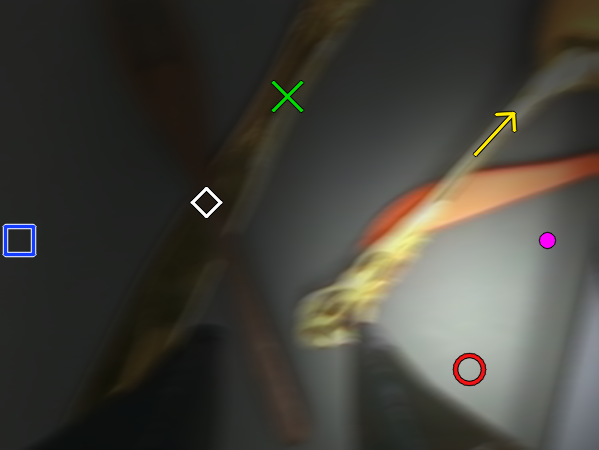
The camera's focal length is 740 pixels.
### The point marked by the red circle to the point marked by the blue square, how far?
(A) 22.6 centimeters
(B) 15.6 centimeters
B

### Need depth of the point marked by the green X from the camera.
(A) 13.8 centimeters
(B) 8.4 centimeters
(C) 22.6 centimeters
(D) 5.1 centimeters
C

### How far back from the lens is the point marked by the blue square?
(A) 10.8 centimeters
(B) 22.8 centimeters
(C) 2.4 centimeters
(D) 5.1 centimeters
B

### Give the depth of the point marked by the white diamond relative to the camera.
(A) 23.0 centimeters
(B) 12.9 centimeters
A

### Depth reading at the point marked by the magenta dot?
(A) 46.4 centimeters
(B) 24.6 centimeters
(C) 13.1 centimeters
B

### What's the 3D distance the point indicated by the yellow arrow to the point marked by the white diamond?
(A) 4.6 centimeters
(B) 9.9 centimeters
B

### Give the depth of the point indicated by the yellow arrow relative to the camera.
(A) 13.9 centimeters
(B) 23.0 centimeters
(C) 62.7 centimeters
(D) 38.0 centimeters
B

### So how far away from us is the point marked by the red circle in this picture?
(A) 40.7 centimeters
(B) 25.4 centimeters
B

